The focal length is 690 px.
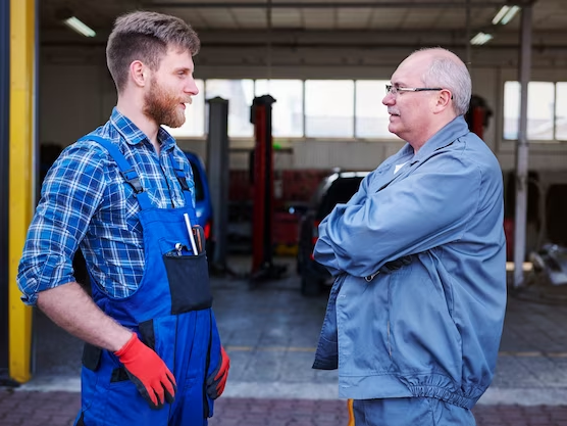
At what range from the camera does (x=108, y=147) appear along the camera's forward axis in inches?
80.9

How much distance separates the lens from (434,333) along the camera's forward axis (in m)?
2.02

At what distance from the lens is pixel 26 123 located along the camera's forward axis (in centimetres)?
516

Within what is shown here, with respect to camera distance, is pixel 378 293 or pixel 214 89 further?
pixel 214 89

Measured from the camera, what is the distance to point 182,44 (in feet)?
7.12

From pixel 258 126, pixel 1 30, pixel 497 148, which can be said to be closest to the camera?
pixel 1 30

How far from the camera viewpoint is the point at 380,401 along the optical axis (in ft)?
6.83

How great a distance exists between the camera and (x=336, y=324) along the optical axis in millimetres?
2201

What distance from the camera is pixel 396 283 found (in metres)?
2.07

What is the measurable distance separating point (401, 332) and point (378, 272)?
194 millimetres

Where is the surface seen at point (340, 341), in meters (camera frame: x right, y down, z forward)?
(0.17, 0.39, 2.10)

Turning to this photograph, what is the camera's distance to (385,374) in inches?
80.8

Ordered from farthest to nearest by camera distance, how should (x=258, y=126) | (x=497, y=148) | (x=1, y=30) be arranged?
(x=497, y=148) > (x=258, y=126) > (x=1, y=30)

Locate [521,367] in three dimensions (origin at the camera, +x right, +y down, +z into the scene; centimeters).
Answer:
(205, 133, 592)

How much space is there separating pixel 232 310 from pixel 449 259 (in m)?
7.11

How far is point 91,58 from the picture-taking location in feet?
62.4

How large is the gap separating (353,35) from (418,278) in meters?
17.2

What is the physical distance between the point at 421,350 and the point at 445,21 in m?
16.3

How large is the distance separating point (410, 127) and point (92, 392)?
4.26 feet

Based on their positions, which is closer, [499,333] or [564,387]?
[499,333]

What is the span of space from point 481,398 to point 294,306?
4.41m

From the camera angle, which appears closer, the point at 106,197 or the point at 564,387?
the point at 106,197

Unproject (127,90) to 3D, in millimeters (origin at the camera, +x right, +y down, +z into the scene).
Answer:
(-498, -392, 2198)
